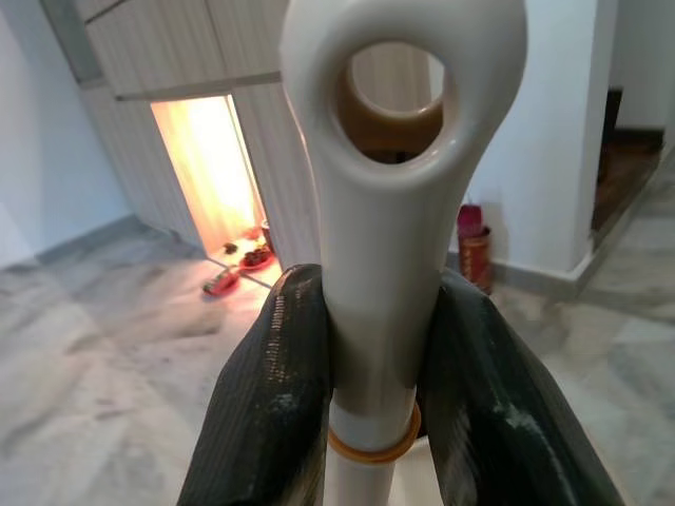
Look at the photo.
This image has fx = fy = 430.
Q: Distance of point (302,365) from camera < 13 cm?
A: Yep.
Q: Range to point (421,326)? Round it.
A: 8 cm.
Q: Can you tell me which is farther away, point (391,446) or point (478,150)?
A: Point (391,446).
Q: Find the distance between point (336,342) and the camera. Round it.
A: 8 cm.
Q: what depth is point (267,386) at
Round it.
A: 6 cm.
